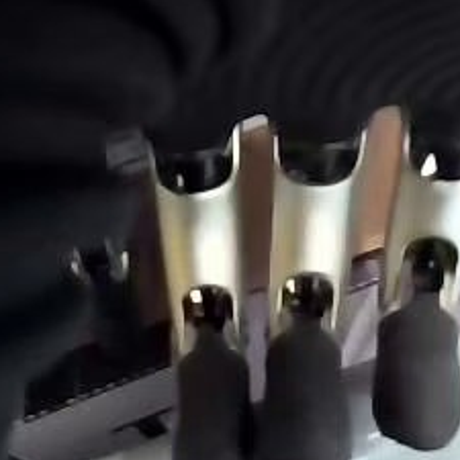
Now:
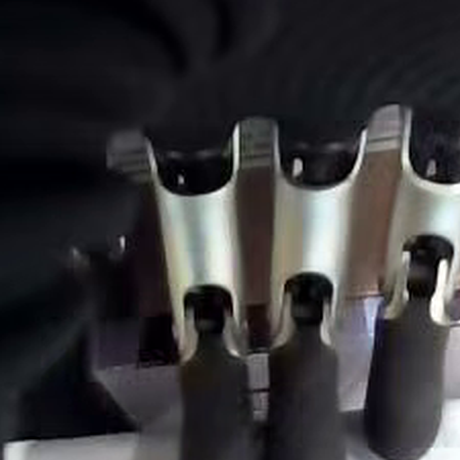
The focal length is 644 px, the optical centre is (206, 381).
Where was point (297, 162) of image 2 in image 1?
on the gripper
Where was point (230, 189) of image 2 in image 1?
on the gripper
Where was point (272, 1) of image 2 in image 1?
on the gripper
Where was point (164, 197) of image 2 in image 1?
on the gripper
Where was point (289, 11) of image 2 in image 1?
on the gripper
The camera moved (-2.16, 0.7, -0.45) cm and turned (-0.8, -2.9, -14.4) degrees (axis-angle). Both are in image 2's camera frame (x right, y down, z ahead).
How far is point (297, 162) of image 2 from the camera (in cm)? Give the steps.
Match in image 1: it moves with the camera, so can't triangulate
Depth ≈ 10.8 cm
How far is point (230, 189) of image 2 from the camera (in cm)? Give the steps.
Match in image 1: it moves with the camera, so can't triangulate
Depth ≈ 11.4 cm
